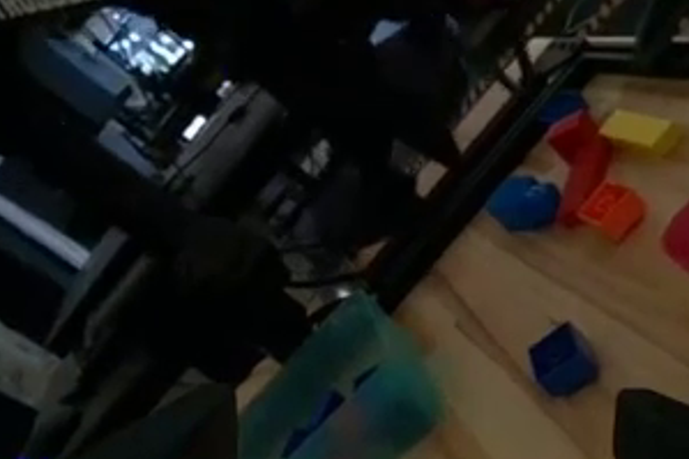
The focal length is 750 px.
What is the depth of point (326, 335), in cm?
62.1
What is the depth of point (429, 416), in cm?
53.0
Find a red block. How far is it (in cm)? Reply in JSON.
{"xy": [591, 164], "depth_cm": 55.6}
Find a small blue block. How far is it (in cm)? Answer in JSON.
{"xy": [565, 363], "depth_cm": 43.1}
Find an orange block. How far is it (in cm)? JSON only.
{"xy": [611, 211], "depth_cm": 48.7}
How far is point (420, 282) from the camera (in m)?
0.685
